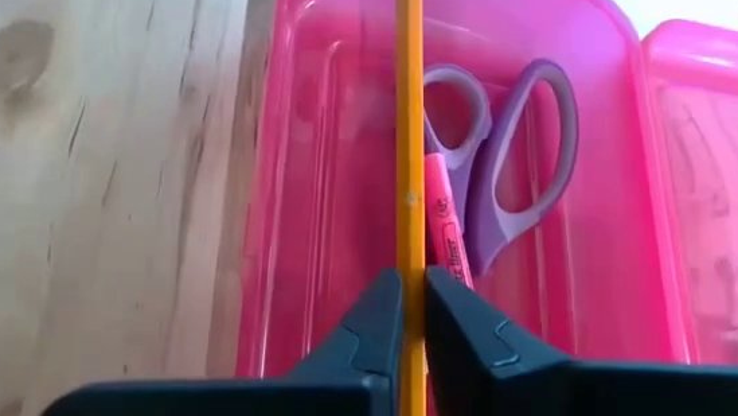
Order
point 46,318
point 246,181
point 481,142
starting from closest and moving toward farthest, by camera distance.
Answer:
point 46,318, point 246,181, point 481,142

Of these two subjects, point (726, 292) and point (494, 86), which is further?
point (726, 292)

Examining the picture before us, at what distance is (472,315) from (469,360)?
0.011 m

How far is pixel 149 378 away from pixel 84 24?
11.5cm

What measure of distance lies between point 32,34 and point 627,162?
228 mm

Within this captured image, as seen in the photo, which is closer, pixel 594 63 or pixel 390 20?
pixel 390 20

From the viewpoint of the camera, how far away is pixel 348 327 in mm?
72

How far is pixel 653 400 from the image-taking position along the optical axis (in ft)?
0.115

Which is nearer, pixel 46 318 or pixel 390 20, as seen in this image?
pixel 46 318

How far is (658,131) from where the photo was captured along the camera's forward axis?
0.217 metres

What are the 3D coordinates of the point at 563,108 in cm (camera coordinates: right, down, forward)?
(8.1, -4.2, 18.3)

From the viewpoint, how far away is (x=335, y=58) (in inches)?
6.58

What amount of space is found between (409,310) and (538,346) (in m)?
0.033

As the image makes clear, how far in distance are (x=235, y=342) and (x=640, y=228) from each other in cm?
16.5

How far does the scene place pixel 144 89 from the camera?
14.4 cm

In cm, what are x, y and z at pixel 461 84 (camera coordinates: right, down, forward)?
(3.6, -4.8, 17.1)

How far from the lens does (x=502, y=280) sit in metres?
0.163

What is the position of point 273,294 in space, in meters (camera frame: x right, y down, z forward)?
(-0.030, 0.027, 0.137)

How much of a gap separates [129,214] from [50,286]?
0.028 m

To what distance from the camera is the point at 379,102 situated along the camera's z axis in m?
0.167

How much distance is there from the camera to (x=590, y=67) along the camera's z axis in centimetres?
19.7

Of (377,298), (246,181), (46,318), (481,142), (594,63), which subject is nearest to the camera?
(377,298)

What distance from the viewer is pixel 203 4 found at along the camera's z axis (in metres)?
0.158
